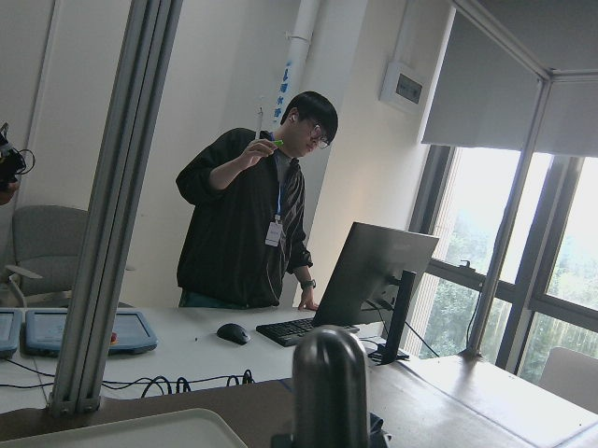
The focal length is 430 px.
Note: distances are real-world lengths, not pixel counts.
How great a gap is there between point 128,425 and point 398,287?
984 mm

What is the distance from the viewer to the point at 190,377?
1.041 metres

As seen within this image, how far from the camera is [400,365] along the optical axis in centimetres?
117.3

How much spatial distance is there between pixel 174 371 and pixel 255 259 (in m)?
0.649

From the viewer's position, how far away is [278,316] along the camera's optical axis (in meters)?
1.671

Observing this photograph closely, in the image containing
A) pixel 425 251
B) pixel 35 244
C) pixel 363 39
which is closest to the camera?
pixel 425 251

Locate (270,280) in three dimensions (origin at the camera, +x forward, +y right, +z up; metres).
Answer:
(1.723, -0.115, -0.214)

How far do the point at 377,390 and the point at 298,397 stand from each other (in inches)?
36.35

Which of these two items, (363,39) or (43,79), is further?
(363,39)

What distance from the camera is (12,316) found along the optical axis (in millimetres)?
1078

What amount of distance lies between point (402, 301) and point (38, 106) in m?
1.983

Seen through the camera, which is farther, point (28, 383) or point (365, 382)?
point (28, 383)

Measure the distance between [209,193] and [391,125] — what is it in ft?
5.386

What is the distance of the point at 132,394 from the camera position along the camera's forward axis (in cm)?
90.7

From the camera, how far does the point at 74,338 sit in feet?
2.049

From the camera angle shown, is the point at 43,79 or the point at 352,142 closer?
the point at 43,79

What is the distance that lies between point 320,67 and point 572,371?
81.60 inches

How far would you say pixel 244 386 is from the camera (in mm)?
856

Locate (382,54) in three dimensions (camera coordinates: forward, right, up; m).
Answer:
(2.593, 0.496, 1.028)

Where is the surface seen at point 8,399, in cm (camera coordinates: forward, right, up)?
(80.4, -54.2, -32.2)

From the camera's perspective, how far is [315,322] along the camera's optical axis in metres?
1.212

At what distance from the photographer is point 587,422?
107.0 centimetres

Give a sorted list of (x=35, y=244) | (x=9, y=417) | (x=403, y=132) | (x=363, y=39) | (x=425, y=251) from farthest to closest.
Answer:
1. (x=403, y=132)
2. (x=363, y=39)
3. (x=35, y=244)
4. (x=425, y=251)
5. (x=9, y=417)
